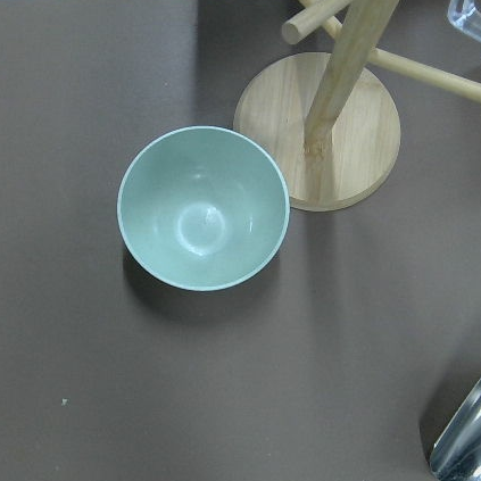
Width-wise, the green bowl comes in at 5.3 inches.
